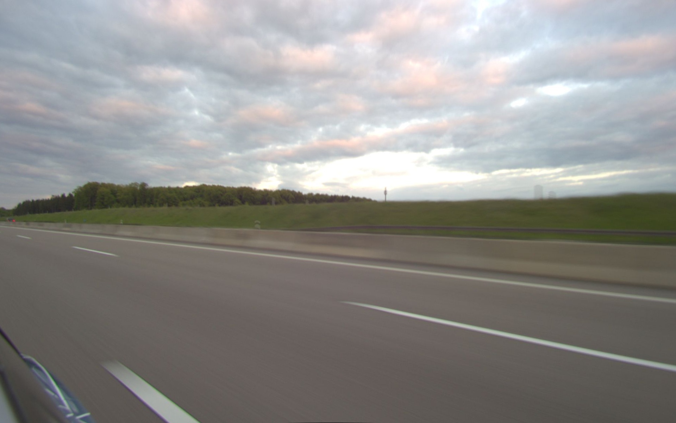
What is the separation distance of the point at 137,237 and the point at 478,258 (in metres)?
23.5

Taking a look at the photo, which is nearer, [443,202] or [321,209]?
[443,202]

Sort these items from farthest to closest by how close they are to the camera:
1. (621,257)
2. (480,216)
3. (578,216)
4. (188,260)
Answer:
1. (480,216)
2. (578,216)
3. (188,260)
4. (621,257)

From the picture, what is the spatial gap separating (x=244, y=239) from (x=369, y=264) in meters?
7.71

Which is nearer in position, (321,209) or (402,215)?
(402,215)

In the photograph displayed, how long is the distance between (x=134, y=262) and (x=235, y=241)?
554 cm

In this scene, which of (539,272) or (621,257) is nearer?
(621,257)

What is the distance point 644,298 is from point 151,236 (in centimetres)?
2438

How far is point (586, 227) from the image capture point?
25.7m

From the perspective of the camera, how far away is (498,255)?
9.02 meters

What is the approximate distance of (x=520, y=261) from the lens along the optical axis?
28.5 ft

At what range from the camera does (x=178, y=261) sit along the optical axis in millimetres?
11966

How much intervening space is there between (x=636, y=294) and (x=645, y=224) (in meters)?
23.5

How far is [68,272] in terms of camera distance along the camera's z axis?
32.0ft

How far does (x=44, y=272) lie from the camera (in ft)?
31.8

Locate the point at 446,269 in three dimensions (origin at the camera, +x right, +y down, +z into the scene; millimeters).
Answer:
(3047, 1548, 9415)

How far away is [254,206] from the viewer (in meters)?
58.7

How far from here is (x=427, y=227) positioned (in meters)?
29.6

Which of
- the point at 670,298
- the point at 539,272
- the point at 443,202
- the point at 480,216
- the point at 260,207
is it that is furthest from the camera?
the point at 260,207

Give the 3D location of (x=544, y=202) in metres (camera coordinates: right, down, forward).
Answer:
(18.24, -0.66, 30.23)

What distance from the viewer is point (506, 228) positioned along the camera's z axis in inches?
1151

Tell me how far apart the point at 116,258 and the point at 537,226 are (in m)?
28.4

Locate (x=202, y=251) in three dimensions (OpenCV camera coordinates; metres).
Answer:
(-5.67, 1.74, 15.31)
